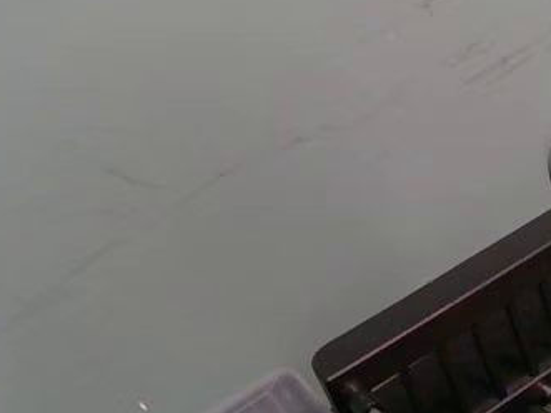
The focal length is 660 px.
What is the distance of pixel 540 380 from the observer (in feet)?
1.253

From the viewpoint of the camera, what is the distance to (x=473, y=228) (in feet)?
1.548

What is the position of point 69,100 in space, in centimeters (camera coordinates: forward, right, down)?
(37.5, -11.4, -6.0)

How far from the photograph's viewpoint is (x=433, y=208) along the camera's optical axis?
45.8 cm

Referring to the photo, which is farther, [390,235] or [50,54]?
[390,235]

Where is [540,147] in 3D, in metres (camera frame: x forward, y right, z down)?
(0.470, 0.195, -0.043)

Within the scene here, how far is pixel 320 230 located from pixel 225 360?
0.347ft

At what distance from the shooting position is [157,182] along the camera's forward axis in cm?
40.0

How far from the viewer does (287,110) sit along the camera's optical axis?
16.01 inches

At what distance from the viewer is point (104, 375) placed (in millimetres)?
429

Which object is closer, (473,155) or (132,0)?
(132,0)

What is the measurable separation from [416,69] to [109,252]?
225mm

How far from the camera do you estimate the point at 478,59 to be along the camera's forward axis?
435 millimetres

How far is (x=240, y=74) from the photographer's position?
15.47 inches

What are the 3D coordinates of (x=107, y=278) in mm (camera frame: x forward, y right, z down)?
(410, -100, 42)

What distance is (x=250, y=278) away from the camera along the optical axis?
43.4 cm

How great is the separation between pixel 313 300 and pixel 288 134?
117 mm

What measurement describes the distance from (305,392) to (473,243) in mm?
159

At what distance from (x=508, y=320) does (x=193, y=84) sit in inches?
9.11

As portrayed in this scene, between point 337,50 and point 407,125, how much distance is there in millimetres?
72
